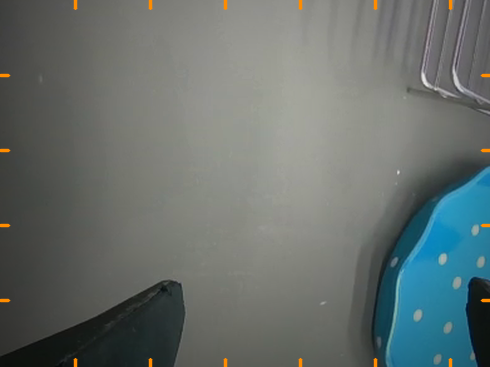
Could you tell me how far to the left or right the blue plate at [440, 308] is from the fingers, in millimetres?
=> 82 millimetres to the right, roughly.
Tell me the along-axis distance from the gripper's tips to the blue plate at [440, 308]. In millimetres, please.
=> 95 millimetres along the approach axis.
